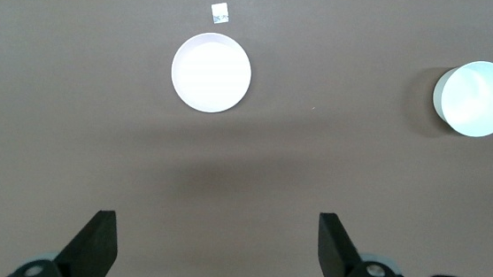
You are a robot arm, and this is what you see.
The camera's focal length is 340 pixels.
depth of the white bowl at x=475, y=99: 560 mm
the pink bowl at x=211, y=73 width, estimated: 128 mm
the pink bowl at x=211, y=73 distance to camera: 555 mm
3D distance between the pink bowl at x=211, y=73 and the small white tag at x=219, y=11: 98 mm
